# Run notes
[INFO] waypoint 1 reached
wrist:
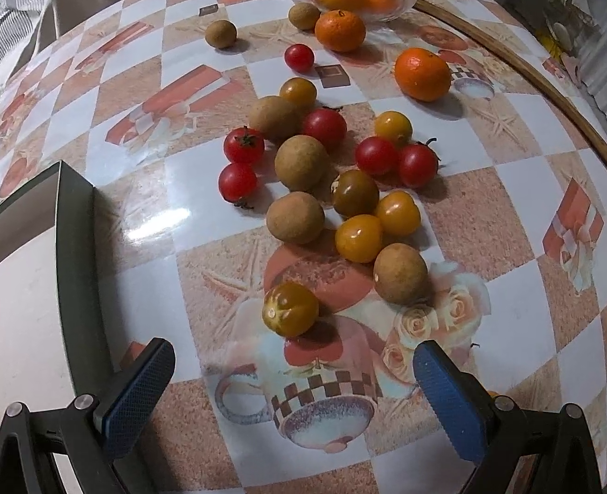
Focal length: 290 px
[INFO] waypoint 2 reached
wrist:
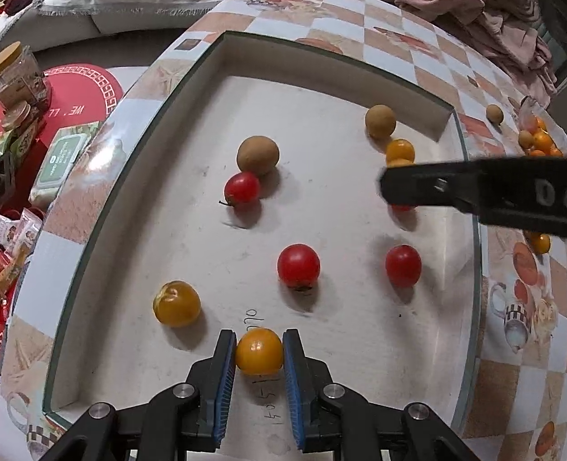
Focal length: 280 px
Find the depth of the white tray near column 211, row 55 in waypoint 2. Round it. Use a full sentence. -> The camera is separated from the white tray near column 211, row 55 in waypoint 2 by 18 centimetres.
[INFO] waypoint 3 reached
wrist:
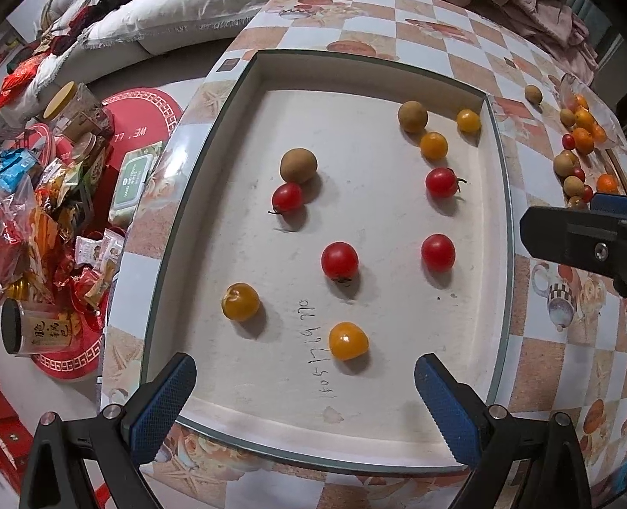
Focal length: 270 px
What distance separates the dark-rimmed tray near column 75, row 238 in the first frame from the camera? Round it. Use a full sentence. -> Along the camera's viewing axis, the dark-rimmed tray near column 75, row 238 in the first frame is 12 centimetres out.
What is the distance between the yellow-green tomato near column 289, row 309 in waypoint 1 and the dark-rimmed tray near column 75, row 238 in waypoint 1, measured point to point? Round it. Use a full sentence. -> The dark-rimmed tray near column 75, row 238 in waypoint 1 lies at a distance from the yellow-green tomato near column 289, row 309 in waypoint 1 of about 12 centimetres.
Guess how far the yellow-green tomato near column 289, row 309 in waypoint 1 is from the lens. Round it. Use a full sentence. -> The image puts the yellow-green tomato near column 289, row 309 in waypoint 1 at a depth of 11 centimetres.
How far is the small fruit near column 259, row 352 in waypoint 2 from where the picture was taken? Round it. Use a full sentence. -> The distance between the lens and the small fruit near column 259, row 352 in waypoint 2 is 11 centimetres.
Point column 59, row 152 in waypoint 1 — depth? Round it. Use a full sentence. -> From the lens, point column 59, row 152 in waypoint 1 is about 16 centimetres away.
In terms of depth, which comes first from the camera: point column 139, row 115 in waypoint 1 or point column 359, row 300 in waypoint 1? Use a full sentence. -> In the depth comparison of point column 139, row 115 in waypoint 1 and point column 359, row 300 in waypoint 1, the closer one is point column 359, row 300 in waypoint 1.
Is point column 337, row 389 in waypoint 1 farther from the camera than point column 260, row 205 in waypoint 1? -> no
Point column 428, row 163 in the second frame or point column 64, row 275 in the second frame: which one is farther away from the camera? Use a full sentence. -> Comparing point column 64, row 275 in the second frame and point column 428, row 163 in the second frame, the more distant object is point column 64, row 275 in the second frame.
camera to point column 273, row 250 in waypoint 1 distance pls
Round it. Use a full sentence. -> Along the camera's viewing axis, point column 273, row 250 in waypoint 1 is 14 centimetres out.
